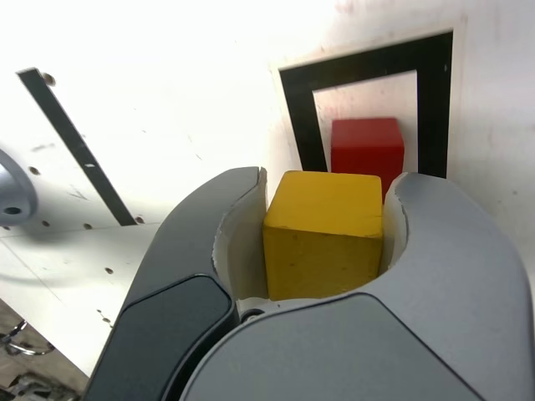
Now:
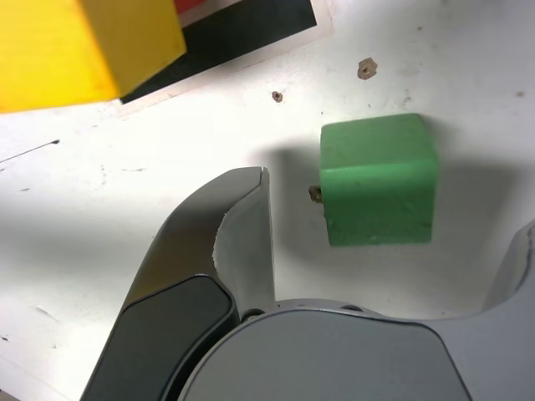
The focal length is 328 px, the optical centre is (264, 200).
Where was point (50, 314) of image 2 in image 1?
hidden
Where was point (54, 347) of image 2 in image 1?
hidden
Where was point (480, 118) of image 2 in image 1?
[520, 243]
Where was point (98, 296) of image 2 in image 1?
hidden
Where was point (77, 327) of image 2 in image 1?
hidden
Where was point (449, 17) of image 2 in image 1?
[516, 200]
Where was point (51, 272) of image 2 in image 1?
hidden
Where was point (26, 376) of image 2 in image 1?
hidden
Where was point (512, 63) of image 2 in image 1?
out of view
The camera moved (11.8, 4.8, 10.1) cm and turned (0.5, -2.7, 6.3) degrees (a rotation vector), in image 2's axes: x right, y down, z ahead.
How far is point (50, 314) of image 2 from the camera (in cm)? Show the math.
In image 1: hidden, so can't triangulate
Depth by eye ≈ 31.0 cm
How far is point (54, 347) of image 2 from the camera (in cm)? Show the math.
In image 1: hidden, so can't triangulate
Depth by eye ≈ 35.6 cm
